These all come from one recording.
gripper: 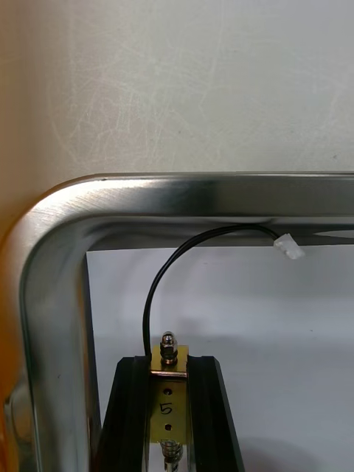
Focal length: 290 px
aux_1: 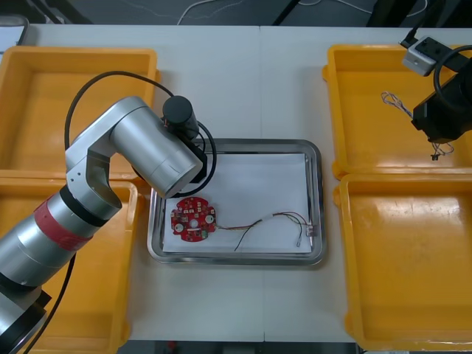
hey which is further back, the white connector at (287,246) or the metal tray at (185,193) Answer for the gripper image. the white connector
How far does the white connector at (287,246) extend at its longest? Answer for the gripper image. 1.1 cm
